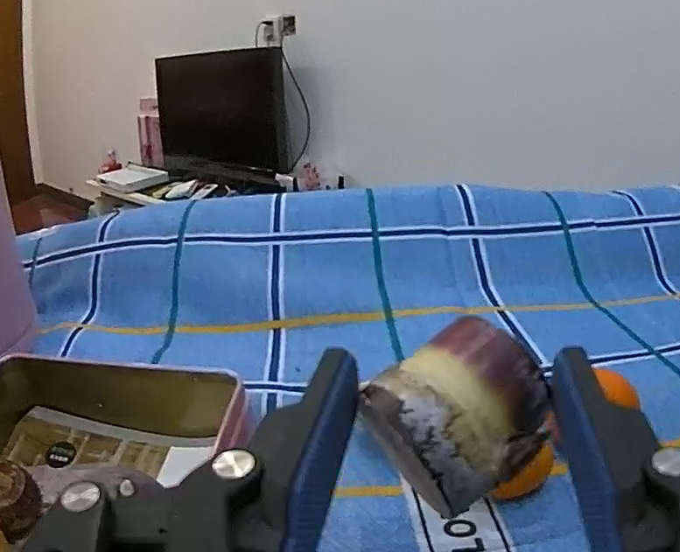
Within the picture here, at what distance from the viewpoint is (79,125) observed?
10.219 feet

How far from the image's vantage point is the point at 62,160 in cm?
343.9

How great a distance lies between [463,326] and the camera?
12.4 cm

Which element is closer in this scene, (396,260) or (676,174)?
(396,260)

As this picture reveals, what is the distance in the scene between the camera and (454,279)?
0.40m

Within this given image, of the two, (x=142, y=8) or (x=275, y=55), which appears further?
(x=142, y=8)

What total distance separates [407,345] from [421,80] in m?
1.36

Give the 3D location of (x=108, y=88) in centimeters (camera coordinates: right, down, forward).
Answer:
(-137.2, -101.1, 274.0)

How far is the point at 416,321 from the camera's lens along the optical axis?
36.2cm

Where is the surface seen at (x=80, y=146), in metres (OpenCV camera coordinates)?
(-1.757, -0.790, 3.177)

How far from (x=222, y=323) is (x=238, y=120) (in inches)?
65.46

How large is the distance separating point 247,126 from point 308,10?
0.47 metres

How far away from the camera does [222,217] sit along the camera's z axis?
43.4 cm

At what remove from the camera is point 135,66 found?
98.44 inches

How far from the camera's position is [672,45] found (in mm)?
1041

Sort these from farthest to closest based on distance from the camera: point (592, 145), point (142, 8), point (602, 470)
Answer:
point (142, 8) > point (592, 145) > point (602, 470)

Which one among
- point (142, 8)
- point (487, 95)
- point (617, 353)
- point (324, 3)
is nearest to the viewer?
point (617, 353)

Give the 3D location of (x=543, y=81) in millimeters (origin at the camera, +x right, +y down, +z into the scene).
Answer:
(538, -525, 1296)

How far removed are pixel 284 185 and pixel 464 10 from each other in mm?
806

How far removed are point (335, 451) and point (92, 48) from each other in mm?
3355

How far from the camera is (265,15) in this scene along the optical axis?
1.84 meters

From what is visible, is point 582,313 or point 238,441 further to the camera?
point 582,313
